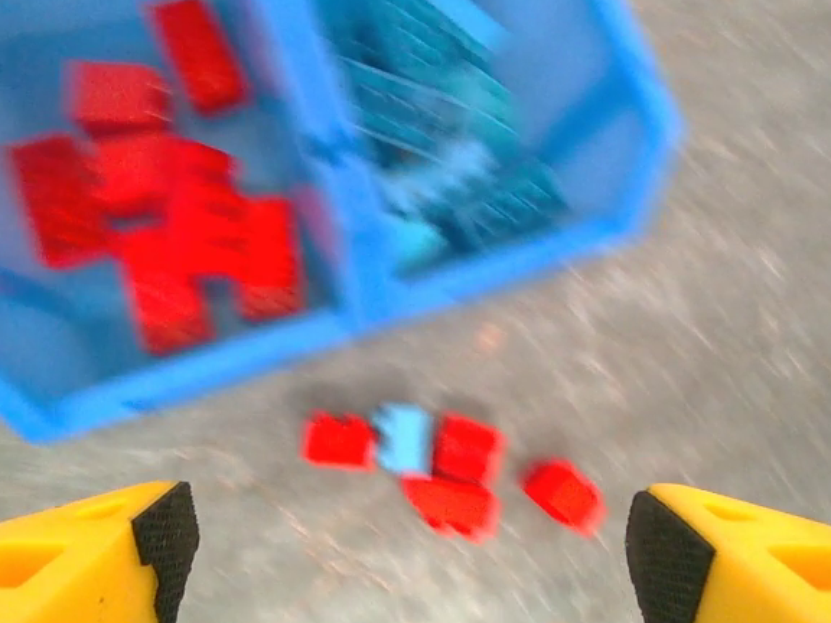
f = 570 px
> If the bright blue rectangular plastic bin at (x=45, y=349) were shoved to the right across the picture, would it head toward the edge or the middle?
the middle
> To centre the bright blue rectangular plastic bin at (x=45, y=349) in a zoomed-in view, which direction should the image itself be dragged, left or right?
right
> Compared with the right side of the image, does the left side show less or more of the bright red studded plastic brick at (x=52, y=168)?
more
